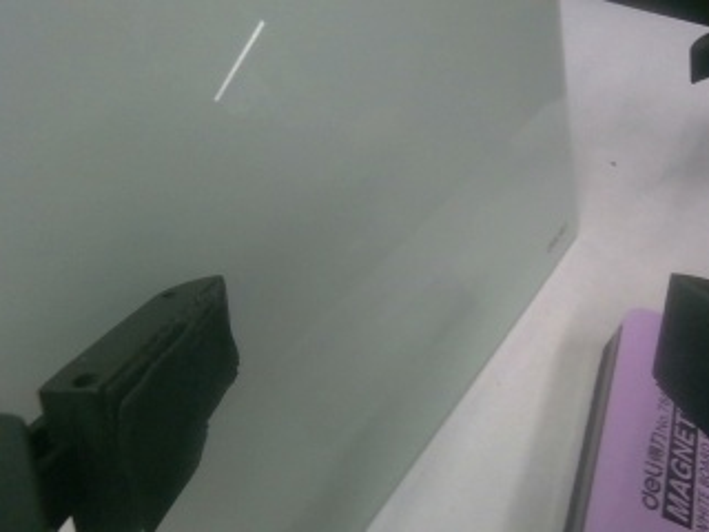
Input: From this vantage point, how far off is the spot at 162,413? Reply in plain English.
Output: The camera is 6.8 centimeters from the spot at 162,413.
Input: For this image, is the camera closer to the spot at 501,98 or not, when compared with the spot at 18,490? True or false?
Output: False.
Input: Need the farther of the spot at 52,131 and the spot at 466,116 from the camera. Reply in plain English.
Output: The spot at 466,116, it's more distant.
